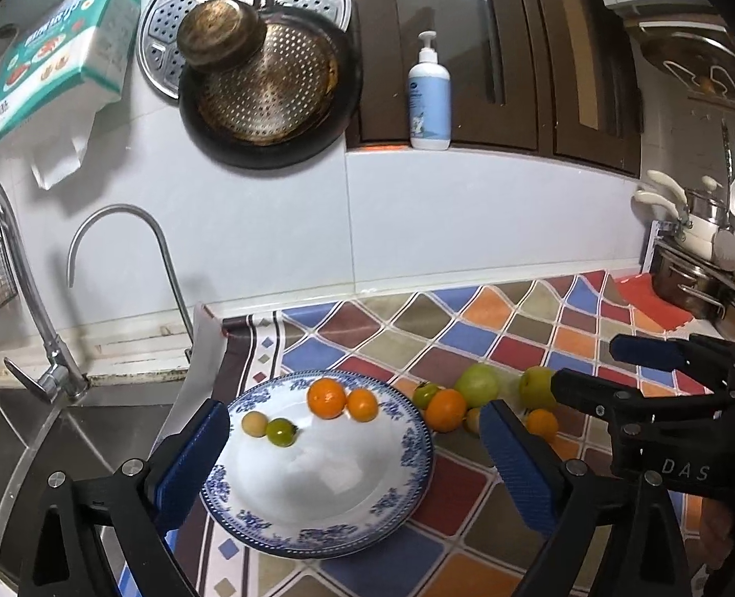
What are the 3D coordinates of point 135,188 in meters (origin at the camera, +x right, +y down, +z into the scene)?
(-0.324, -0.161, 0.334)

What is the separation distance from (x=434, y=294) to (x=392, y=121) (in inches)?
10.89

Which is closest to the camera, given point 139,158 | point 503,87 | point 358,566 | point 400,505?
point 358,566

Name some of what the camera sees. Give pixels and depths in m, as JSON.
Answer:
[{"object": "small yellow fruit", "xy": [254, 422], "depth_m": 0.276}, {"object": "larger orange", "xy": [326, 398], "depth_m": 0.293}, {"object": "dark pan", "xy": [269, 94], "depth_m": 0.291}, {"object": "pump bottle", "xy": [428, 105], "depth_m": 0.376}]

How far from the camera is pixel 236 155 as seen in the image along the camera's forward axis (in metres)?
0.33

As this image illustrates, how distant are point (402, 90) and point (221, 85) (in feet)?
0.90

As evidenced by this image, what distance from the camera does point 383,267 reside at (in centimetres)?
46.6

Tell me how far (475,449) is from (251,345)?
12.99 inches

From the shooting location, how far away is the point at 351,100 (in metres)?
0.34

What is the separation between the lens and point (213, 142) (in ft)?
1.04

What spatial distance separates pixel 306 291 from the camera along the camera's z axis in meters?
0.46

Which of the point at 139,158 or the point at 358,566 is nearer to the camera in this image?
the point at 358,566

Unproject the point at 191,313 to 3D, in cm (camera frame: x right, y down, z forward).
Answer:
(-26.5, 2.1, 42.3)

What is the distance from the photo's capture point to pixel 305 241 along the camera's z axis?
0.43 metres

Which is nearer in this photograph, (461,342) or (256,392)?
(256,392)

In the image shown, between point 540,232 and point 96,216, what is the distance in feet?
2.08

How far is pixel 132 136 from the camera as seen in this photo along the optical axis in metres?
0.30

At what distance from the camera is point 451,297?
18.41 inches
